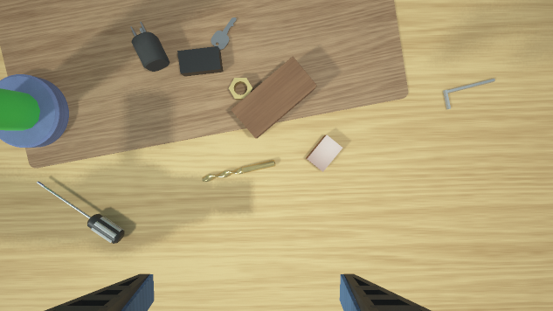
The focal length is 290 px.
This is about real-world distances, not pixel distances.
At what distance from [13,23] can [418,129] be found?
0.534m

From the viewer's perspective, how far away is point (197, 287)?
1.279 ft

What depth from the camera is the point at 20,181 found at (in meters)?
0.379

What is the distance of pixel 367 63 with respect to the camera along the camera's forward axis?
370 mm

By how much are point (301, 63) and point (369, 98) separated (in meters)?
0.098

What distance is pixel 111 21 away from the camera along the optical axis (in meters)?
0.364

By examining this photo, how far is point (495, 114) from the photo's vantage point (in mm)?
378

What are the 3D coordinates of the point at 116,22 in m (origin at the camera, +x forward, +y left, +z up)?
(0.364, 0.202, 0.168)

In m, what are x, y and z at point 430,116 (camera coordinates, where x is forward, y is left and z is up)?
(0.377, -0.201, 0.051)

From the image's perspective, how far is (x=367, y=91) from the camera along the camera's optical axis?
1.220 feet

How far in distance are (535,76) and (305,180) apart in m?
0.327

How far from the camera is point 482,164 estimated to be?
0.382m

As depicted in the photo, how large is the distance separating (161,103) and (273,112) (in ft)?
0.492

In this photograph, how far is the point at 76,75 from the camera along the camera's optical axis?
14.49 inches
